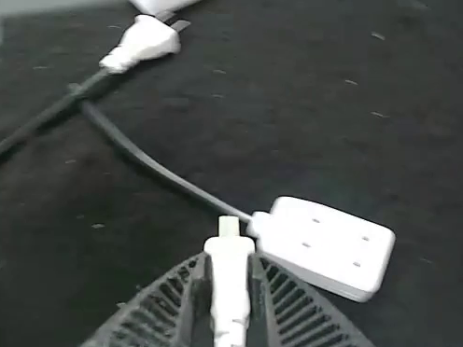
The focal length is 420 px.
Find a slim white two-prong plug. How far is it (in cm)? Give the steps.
Position in the image: (144, 42)
Endpoints: (109, 52), (188, 22)
Size in pixels = √((188 - 109)² + (52 - 22)²) = 85 px
Actual size ≈ 4.8 cm
Distance = focal length · actual size / size in pixels = 420 · 4.8 / 85 = 23.7 cm
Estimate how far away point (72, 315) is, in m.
0.172
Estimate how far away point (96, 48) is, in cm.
23.5
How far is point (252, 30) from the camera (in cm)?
24.5
